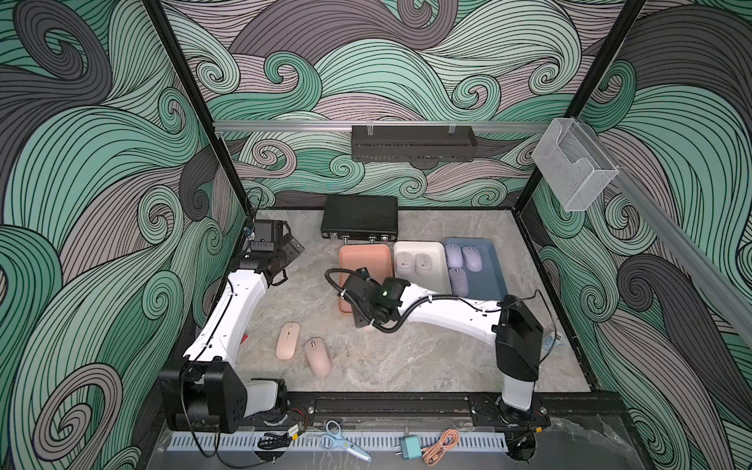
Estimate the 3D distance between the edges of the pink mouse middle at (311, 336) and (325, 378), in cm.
11.9
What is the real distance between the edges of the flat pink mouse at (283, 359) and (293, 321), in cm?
10.9
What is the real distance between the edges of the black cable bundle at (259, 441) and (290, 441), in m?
0.087
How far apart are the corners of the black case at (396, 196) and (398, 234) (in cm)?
21.2
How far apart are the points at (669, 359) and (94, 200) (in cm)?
129.9
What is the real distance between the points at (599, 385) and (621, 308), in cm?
24.8
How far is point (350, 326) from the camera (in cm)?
90.6
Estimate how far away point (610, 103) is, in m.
0.807
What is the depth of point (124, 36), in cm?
65.5
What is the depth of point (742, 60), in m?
0.520
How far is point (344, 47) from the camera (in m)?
0.812
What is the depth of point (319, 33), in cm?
78.8
